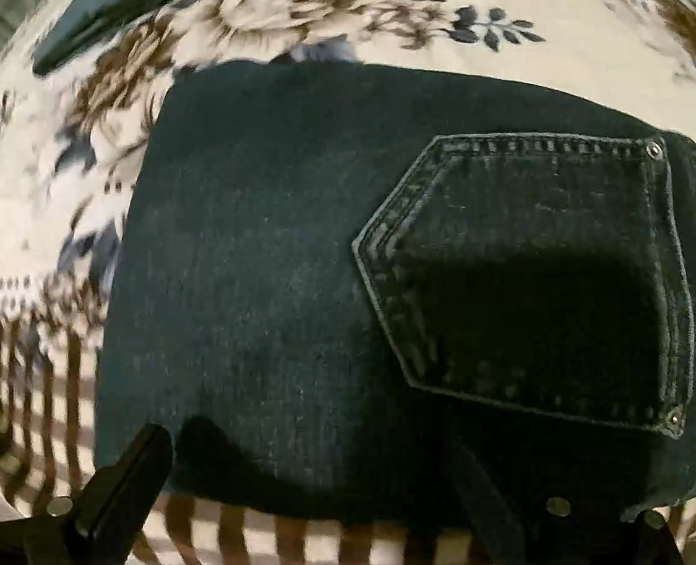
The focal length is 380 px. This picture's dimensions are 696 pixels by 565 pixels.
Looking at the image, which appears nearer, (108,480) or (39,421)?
(108,480)

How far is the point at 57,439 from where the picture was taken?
0.567ft

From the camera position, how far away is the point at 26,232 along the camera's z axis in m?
0.237

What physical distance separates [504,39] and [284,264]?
0.674 ft

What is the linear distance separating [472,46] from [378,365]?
0.205 metres

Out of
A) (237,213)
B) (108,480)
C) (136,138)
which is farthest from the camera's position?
(136,138)

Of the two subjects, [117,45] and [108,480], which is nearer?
[108,480]

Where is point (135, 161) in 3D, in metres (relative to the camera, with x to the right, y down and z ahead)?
(-0.144, -0.088, 0.223)

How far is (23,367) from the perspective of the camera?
7.68 inches

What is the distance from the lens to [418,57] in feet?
0.658

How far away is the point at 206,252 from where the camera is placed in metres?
0.147

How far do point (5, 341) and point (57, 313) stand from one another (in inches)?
3.24

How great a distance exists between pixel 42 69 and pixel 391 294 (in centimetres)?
54.2

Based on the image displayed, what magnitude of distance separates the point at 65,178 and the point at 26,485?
24.4cm

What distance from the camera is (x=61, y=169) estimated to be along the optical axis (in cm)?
24.7

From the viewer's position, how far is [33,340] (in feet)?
0.651

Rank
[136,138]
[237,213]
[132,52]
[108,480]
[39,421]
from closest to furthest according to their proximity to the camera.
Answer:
[108,480]
[237,213]
[39,421]
[136,138]
[132,52]

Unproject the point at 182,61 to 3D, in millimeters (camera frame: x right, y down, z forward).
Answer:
(-127, -184, 248)

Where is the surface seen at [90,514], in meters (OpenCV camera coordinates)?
(-0.055, 0.050, 0.056)

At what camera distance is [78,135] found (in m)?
0.255

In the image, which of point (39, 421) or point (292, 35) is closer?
point (39, 421)

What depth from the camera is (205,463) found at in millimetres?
120

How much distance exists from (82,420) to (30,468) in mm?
80
